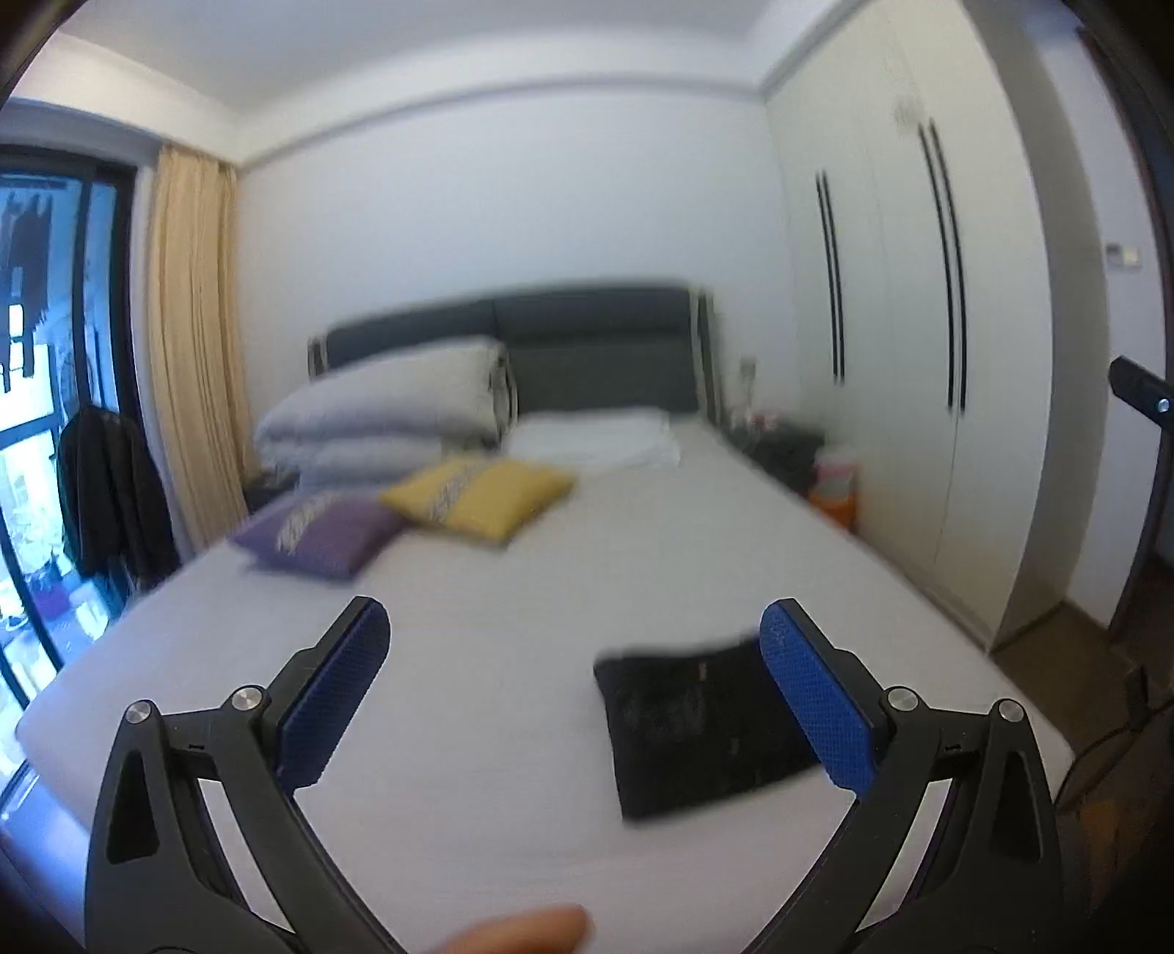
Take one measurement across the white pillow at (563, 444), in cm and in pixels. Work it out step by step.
True size ≈ 72.1 cm
Edges: (502, 448), (677, 439)
Apparent size = sqrt((677 - 502)^2 + (448 - 439)^2) = 175 px
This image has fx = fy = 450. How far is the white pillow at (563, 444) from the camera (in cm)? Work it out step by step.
Depth = focal length * true size / apparent size = 450 * 72.1 / 175 = 185.4 cm
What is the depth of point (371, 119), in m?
1.834
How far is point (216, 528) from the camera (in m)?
1.934
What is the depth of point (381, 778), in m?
0.438
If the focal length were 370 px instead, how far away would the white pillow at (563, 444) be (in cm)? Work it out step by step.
Depth = focal length * true size / apparent size = 370 * 72.1 / 175 = 152.4 cm
